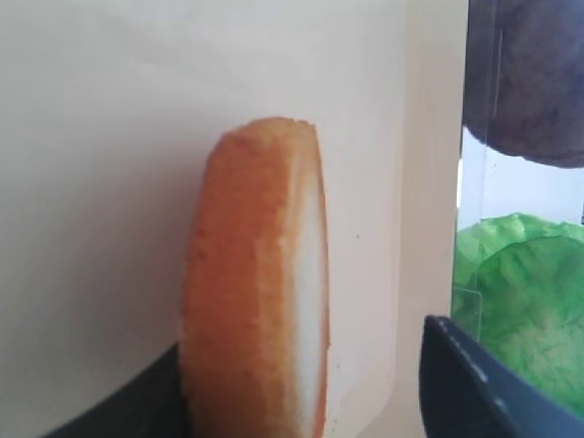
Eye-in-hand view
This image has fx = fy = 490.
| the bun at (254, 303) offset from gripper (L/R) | Left by 1.3 centimetres. |
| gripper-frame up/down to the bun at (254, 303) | Up by 2.9 centimetres. |
